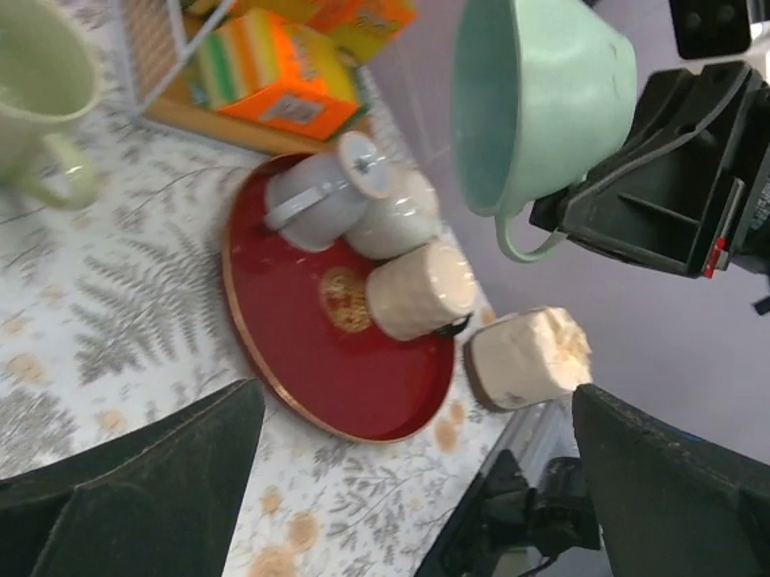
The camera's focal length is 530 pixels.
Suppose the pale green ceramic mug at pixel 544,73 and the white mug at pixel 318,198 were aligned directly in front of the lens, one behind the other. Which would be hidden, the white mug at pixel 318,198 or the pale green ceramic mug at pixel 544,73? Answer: The white mug.
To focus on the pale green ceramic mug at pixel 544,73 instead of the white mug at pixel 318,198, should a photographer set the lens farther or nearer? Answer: Nearer.
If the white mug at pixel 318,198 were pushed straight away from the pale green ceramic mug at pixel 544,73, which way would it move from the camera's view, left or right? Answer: Left.
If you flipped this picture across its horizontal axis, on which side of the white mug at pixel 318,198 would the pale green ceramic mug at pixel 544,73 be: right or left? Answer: Right.
